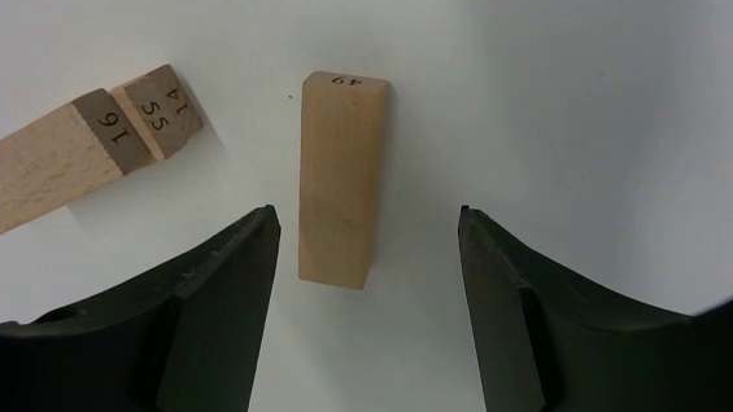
What forward advance puts the fingertips level with the block @ (x=345, y=106)? I need it in metres.

Looks like 0.030m.

